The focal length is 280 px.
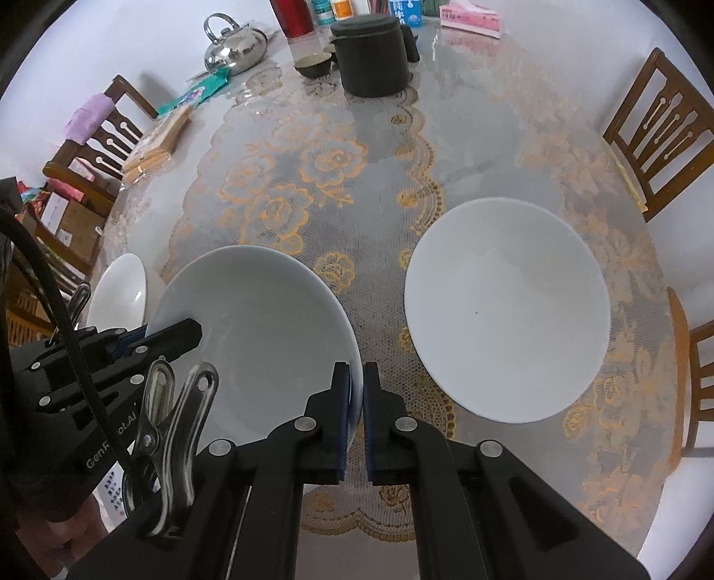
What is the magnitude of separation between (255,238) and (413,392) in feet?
0.630

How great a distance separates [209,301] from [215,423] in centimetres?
7.5

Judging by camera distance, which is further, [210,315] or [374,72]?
[374,72]

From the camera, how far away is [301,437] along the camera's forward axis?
0.233ft

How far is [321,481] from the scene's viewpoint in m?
0.066

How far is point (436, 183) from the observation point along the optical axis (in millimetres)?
224

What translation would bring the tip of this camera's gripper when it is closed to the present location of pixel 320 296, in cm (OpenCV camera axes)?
(-1.8, -3.8, -0.8)

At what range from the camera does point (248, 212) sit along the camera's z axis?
0.830 feet

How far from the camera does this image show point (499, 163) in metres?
0.220

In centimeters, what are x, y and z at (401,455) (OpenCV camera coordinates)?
(1.2, 4.4, 6.8)

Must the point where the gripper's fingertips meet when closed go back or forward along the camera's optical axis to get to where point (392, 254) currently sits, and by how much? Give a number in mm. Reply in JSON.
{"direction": "forward", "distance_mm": 82}

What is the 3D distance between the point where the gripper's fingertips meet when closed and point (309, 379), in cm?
3.1

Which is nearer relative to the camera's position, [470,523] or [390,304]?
[470,523]

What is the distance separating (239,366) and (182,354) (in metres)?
0.039

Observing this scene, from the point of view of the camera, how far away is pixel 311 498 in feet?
0.541

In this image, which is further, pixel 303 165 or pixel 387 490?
pixel 303 165

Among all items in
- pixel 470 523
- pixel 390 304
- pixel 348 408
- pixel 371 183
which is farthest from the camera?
pixel 371 183

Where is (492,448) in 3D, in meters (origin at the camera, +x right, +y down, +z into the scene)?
(0.038, 0.043, 0.063)

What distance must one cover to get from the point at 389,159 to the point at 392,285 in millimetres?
131

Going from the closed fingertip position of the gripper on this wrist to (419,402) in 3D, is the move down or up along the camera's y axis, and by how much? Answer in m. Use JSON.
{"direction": "down", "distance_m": 0.034}

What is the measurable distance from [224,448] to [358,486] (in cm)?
14.0

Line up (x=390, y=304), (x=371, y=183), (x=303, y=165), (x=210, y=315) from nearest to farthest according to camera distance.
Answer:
(x=210, y=315) → (x=390, y=304) → (x=371, y=183) → (x=303, y=165)

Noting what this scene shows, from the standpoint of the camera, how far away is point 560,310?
13.5cm

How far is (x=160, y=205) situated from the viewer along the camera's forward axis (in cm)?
29.9

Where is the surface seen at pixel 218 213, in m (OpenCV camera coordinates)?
(-0.153, -0.094, 0.263)

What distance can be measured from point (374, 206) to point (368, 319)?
0.324 ft

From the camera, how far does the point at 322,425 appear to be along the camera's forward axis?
3.13 inches
